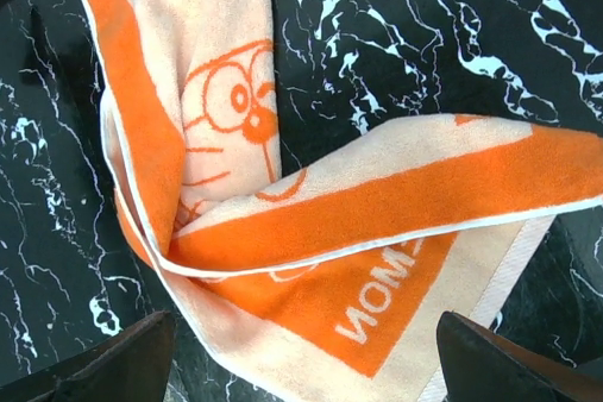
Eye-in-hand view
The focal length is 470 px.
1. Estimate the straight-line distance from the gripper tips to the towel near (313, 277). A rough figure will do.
9 inches
